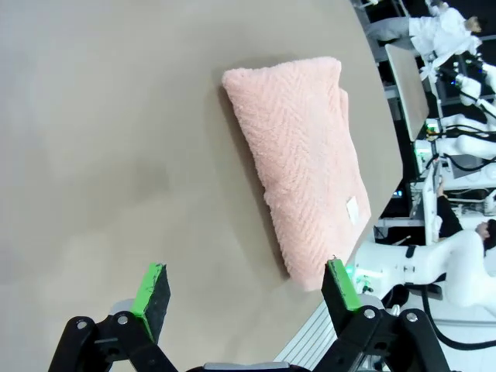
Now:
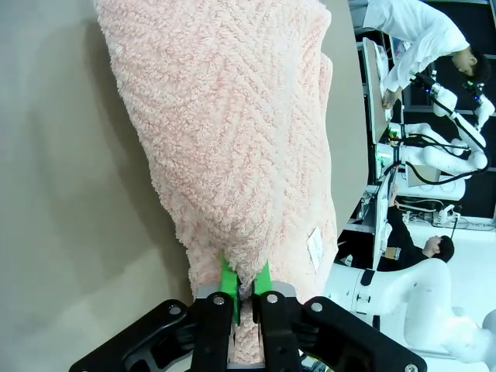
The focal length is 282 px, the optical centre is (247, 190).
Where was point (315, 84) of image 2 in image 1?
[337, 108]
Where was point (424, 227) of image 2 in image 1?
[476, 218]
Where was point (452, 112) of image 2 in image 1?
[477, 99]
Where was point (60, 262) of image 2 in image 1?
[224, 207]
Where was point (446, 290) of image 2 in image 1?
[478, 253]
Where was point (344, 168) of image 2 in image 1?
[377, 162]
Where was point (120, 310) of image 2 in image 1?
[250, 236]
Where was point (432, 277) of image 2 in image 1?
[466, 245]
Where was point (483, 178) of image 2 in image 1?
out of view
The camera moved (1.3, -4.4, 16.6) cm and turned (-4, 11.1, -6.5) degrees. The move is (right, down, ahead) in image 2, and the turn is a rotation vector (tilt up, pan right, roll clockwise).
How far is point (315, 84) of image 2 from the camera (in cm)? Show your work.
Same point in image 1: (337, 108)
Lens distortion: too large to triangulate
Depth by eye ≈ 20.3 cm
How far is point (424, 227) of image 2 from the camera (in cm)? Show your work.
Same point in image 1: (476, 218)
Lens distortion: too large to triangulate
Depth by eye ≈ 363.8 cm
